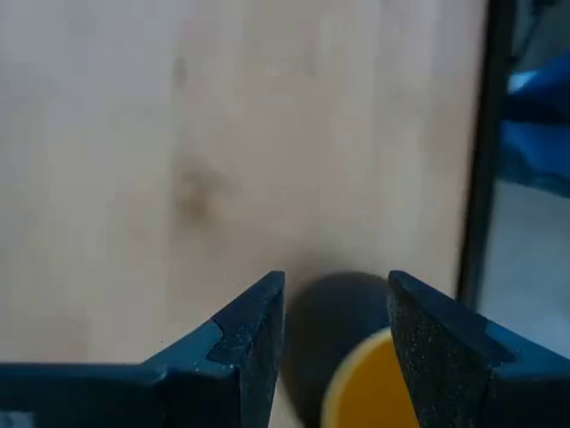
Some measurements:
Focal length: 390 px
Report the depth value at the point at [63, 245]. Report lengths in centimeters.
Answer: 24.0 centimetres.
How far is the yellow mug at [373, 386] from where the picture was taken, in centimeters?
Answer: 19.4 centimetres.
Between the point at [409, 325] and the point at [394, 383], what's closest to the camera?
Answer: The point at [409, 325].
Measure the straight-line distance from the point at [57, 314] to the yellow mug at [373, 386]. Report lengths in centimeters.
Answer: 19.6 centimetres.
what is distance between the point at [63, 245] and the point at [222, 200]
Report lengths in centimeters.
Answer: 10.1 centimetres.
